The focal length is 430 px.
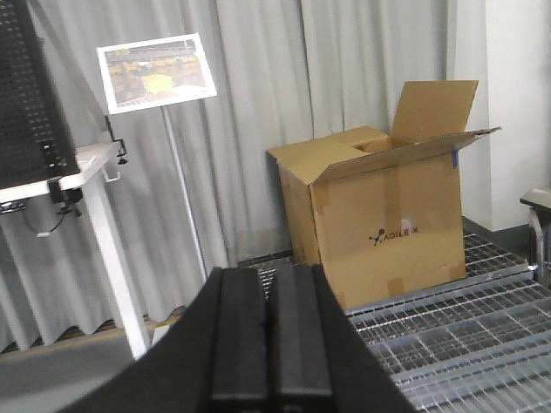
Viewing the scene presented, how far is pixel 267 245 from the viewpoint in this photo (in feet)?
6.890

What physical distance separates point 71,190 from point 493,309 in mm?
1341

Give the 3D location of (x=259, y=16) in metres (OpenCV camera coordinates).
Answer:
(-0.065, -0.769, 1.716)

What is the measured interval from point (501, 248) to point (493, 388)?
0.557 m

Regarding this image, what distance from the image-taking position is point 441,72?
1842 mm

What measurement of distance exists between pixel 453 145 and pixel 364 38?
773 millimetres

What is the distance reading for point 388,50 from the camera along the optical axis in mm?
1766

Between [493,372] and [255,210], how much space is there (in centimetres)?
112.1

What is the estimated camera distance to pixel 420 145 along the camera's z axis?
117.9 centimetres

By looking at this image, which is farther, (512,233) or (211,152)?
(512,233)

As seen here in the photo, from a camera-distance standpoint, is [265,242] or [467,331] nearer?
[467,331]

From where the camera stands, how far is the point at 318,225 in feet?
4.392

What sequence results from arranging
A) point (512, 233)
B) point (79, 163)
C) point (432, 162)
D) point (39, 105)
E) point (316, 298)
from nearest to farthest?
1. point (316, 298)
2. point (39, 105)
3. point (79, 163)
4. point (432, 162)
5. point (512, 233)

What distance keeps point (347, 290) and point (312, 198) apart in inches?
13.18

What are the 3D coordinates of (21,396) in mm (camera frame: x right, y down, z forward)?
(-947, 706, 1632)

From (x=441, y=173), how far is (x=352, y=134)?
0.596m

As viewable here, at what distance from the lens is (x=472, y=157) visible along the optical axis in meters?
1.984

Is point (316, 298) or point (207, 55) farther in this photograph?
point (207, 55)

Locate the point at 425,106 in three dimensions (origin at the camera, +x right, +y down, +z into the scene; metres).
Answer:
(0.541, -0.362, 1.567)

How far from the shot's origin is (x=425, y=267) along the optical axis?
1451mm

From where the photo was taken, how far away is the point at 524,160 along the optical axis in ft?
6.349

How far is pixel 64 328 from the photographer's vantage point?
1.906 metres

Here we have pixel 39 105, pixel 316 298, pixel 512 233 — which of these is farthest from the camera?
pixel 512 233
